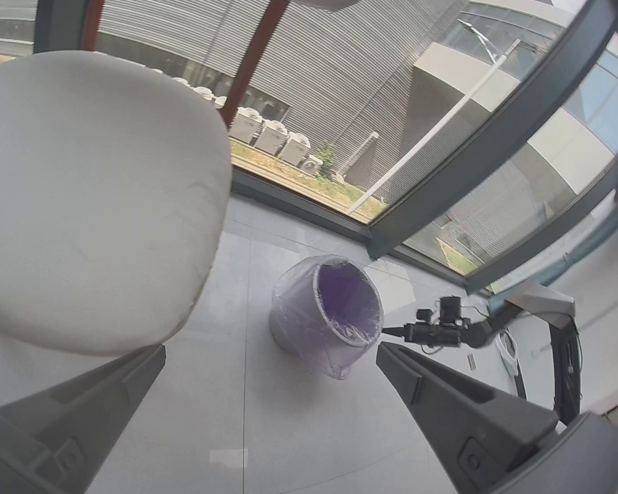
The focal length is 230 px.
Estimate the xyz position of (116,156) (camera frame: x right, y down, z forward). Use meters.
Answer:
(-0.142, -0.068, 0.126)

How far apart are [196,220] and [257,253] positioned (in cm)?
58.3

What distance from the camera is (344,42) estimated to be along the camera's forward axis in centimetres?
51.9

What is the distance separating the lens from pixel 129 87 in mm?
171

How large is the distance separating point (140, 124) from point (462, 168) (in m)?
1.013

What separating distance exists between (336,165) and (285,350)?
2.237 ft

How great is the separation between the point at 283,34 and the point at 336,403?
41.66 inches

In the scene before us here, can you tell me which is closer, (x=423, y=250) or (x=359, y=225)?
(x=359, y=225)

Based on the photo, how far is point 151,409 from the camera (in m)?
0.336

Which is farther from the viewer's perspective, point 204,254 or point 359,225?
point 359,225

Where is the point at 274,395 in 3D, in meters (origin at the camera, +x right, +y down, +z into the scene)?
(-0.073, 0.374, 0.517)

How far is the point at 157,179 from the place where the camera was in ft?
0.459

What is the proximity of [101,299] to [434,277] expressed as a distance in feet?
5.997

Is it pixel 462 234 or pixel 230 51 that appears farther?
pixel 462 234

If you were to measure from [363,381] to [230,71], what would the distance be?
1061 millimetres

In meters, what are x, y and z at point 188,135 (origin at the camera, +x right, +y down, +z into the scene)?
(-0.112, -0.107, 0.185)

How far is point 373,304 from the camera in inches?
22.86

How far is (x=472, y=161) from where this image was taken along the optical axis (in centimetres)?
76.8

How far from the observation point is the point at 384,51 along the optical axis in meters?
0.546

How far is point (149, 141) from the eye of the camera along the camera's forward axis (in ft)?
0.502

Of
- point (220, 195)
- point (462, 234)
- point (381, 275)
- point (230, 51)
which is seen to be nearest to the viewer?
point (220, 195)

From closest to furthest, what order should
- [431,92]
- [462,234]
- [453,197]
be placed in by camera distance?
[431,92] < [453,197] < [462,234]

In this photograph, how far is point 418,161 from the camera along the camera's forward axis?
885 mm
